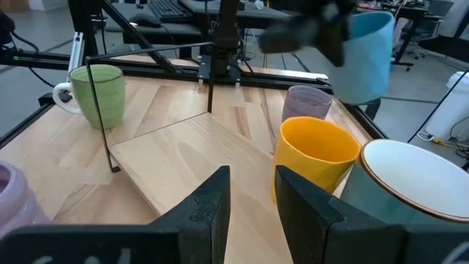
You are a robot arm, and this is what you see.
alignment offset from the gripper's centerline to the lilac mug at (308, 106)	Right 0.128 m and down 0.052 m
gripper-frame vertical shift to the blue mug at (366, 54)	Up 0.045 m
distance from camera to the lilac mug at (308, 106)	0.440 m
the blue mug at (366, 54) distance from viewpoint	0.293 m
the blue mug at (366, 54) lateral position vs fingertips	Right 0.155 m
